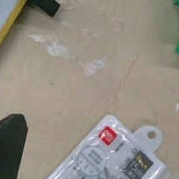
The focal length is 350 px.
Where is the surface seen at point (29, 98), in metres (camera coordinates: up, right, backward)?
(-0.007, -0.051, -0.307)

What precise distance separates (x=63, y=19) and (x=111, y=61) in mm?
57

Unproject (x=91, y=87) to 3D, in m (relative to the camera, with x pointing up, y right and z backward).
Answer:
(0.002, 0.002, -0.313)

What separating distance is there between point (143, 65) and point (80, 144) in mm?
91

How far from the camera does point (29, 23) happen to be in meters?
0.307

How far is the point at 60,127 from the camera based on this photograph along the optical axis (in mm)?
310

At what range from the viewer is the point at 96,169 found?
1.004ft

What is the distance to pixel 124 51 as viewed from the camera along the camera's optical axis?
31.7 centimetres

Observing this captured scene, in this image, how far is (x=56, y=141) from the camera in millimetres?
310

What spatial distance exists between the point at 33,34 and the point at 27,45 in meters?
0.011

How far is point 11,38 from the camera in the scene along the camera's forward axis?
1.002 feet

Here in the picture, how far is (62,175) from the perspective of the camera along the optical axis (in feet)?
1.005

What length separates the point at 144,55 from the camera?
0.319 m

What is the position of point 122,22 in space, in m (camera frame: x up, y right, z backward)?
(0.062, 0.031, -0.317)

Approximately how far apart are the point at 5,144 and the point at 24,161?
0.186 metres

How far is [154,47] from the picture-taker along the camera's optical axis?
0.320m

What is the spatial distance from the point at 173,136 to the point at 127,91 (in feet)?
0.200

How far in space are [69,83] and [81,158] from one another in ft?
0.217
